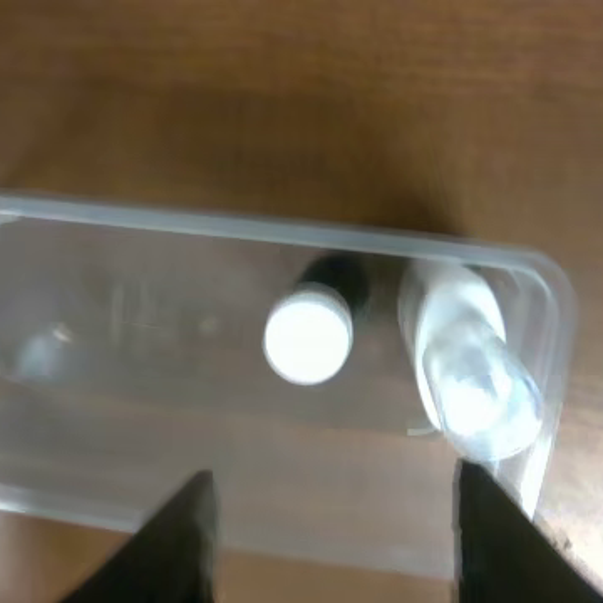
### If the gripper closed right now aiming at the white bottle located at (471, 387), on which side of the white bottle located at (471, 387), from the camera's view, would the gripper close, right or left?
left

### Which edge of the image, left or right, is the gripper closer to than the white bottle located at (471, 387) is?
left

